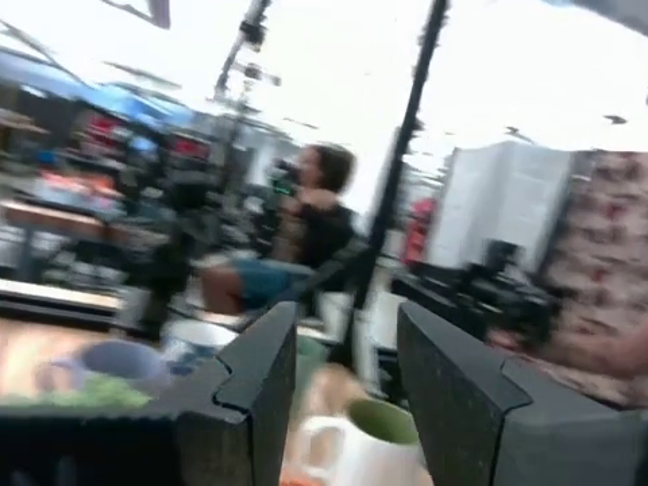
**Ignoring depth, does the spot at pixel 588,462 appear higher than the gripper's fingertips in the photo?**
no

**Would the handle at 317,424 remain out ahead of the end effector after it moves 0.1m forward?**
yes

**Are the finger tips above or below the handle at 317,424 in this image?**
above

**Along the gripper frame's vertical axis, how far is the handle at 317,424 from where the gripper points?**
0.274m down

